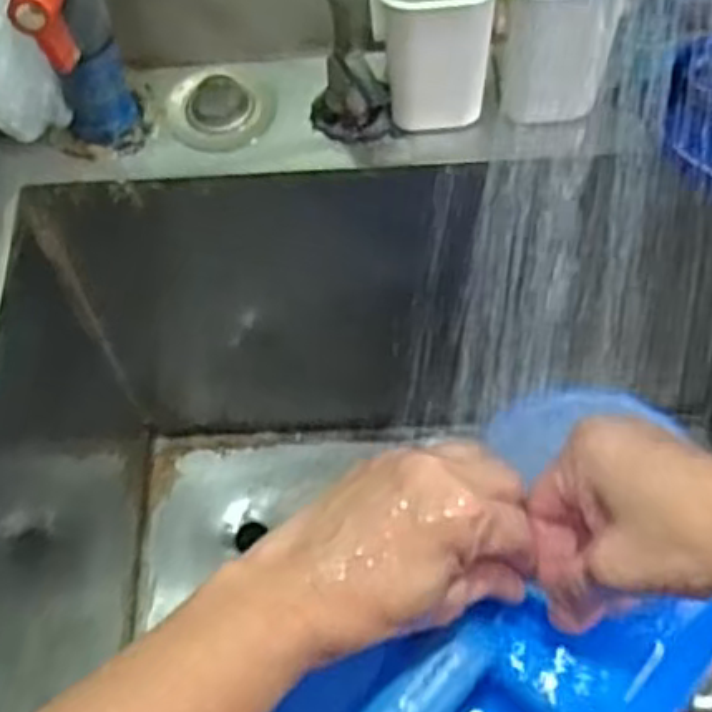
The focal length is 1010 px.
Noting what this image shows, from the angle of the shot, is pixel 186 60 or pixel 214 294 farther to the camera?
pixel 214 294

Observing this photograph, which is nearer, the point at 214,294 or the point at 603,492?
the point at 603,492

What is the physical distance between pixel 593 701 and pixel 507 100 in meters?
0.367

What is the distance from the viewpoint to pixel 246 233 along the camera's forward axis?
3.221ft

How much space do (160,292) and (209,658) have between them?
65.0 cm

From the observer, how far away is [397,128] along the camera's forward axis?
63.9 centimetres

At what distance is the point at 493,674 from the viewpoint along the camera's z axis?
1.543 feet

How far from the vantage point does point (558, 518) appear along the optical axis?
437 mm

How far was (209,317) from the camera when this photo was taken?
0.987 meters

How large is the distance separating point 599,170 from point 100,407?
1.538 feet

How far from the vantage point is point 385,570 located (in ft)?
1.282

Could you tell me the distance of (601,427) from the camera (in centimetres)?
41.9

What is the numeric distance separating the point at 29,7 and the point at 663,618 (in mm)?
444

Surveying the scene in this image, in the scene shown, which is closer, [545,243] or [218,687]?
[218,687]

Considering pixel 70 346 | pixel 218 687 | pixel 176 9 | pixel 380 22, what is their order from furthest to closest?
pixel 70 346, pixel 176 9, pixel 380 22, pixel 218 687

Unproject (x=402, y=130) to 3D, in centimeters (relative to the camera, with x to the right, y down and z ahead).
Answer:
(3.0, -14.4, 64.1)

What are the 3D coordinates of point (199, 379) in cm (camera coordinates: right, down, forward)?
(-15.1, 2.2, 97.3)

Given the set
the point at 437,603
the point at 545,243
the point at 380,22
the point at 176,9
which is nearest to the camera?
the point at 437,603

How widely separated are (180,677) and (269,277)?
26.35 inches

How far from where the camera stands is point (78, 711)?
1.136 feet

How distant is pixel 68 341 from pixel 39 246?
9.2cm

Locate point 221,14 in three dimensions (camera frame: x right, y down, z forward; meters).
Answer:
(-0.091, -0.231, 0.668)

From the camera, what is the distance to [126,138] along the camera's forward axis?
64.9cm
